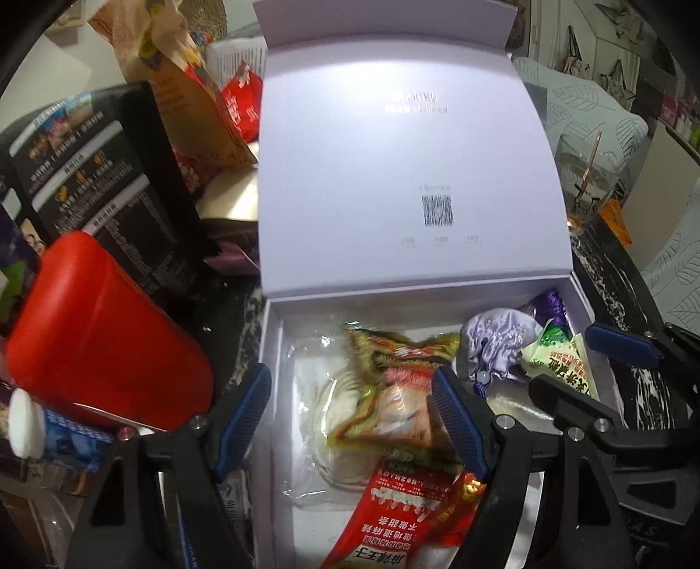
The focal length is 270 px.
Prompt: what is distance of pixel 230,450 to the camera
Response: Pixel 230,450 sits about 6.6 cm away.

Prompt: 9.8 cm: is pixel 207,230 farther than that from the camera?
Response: Yep

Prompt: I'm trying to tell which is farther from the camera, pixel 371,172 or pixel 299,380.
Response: Pixel 299,380 is further away.

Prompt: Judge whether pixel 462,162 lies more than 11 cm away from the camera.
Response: Yep

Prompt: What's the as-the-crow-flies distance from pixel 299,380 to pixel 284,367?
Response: My estimate is 2.2 cm.

